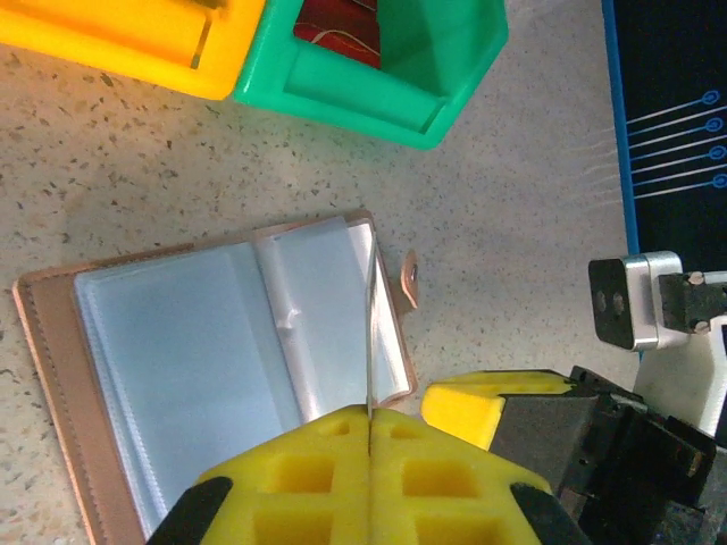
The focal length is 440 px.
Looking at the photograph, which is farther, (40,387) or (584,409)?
(584,409)

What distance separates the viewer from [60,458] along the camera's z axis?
0.14 m

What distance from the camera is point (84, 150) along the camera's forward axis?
6.05 inches

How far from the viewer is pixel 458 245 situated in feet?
0.99

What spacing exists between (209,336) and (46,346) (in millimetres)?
53

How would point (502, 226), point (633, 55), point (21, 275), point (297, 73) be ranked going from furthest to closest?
point (633, 55) → point (502, 226) → point (297, 73) → point (21, 275)

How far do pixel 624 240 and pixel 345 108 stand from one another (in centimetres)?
47.9

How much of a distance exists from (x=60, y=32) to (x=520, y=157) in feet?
1.10

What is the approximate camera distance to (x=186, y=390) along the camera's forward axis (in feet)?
0.53

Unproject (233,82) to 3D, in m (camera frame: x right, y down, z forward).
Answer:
(-0.047, -0.068, 0.157)

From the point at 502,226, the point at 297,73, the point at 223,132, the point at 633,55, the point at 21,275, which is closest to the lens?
the point at 21,275

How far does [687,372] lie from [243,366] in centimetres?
17.9

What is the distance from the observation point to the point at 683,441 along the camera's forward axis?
0.16m

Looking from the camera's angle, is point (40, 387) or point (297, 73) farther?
point (297, 73)

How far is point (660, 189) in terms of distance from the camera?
0.59 m

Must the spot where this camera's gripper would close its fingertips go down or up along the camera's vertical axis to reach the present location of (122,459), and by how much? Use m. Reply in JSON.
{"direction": "down", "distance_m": 0.028}

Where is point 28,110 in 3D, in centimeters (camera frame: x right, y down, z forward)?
(-11.0, -5.3, 14.4)

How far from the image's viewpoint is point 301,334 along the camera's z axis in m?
0.20

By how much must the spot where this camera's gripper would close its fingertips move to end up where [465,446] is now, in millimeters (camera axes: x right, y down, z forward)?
(15, -5, -21)

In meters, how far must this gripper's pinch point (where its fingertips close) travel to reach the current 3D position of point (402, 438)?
0.02

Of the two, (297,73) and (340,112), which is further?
(340,112)

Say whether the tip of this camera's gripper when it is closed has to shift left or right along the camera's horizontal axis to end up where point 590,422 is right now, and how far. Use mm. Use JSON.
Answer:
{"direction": "right", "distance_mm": 89}

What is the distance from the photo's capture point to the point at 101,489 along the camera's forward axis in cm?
14.4

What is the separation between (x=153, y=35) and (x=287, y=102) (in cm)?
5.3

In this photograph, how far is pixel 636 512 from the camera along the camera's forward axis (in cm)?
15.8

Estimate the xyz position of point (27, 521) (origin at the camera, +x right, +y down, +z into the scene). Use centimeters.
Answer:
(-10.2, 7.6, 13.3)

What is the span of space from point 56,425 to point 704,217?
68.4 cm
